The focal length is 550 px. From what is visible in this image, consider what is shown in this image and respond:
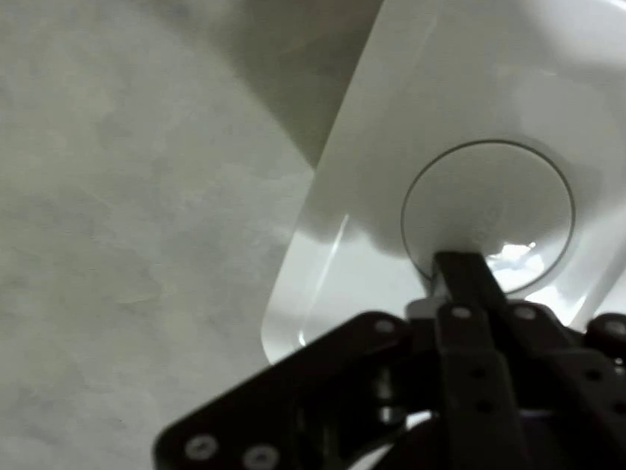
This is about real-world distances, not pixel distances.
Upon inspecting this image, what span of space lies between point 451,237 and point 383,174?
0.031 metres

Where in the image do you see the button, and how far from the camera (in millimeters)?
(484, 199), 176 millimeters

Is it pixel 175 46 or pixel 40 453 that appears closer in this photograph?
pixel 175 46

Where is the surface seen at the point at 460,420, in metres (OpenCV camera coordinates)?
(0.023, 0.029, 0.083)

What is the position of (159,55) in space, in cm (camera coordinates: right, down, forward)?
(-8.6, -10.2, 32.0)

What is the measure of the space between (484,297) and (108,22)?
27.6 cm

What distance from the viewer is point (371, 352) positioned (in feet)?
0.362

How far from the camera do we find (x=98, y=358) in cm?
41.3

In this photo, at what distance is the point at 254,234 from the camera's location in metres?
0.353

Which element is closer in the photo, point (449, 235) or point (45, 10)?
point (449, 235)

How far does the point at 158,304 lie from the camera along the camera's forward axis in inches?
15.20

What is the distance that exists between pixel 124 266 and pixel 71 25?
0.150 metres

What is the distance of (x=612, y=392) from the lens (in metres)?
0.088

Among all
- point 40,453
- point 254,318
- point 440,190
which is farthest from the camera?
point 40,453

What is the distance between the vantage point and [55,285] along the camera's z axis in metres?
0.393

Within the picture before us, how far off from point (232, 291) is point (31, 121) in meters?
0.159

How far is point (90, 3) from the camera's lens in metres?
0.316

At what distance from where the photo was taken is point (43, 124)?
348mm
